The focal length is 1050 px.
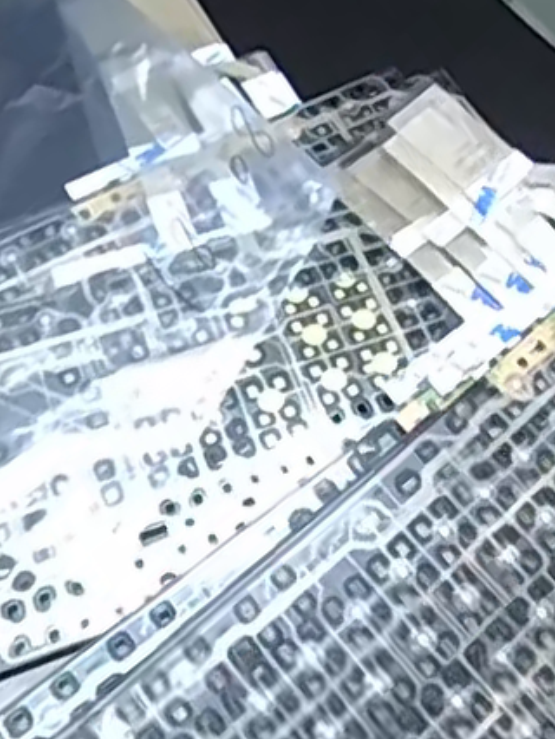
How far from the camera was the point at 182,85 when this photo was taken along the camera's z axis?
0.426m

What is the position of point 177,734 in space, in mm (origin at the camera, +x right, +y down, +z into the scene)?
(-27, 101, 310)

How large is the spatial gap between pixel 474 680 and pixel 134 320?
0.164 metres

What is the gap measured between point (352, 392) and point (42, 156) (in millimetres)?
160

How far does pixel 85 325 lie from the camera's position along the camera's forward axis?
1.230 ft

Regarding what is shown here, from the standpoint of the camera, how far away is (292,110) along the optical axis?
1.392 feet

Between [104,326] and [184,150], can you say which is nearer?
[104,326]

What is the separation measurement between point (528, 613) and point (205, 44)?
0.269 m

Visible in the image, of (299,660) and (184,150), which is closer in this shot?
(299,660)

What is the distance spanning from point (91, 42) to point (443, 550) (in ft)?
0.857

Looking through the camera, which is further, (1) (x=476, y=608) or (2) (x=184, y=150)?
(2) (x=184, y=150)

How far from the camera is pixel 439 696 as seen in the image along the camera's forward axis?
1.039 ft

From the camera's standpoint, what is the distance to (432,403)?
14.11 inches

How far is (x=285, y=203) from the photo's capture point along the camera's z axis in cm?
39.8

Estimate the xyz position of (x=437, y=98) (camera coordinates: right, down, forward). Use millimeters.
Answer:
(63, -106, 399)

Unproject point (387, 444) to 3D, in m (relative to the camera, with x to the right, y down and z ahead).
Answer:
(0.037, 0.025, 0.352)

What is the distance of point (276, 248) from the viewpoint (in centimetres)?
38.8

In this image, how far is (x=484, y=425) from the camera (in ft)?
1.160

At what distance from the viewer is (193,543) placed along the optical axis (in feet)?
1.097

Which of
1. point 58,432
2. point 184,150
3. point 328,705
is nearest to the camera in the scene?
point 328,705

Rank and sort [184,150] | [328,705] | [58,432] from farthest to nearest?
[184,150] → [58,432] → [328,705]

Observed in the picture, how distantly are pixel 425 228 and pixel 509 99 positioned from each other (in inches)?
3.57

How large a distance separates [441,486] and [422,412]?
28 millimetres
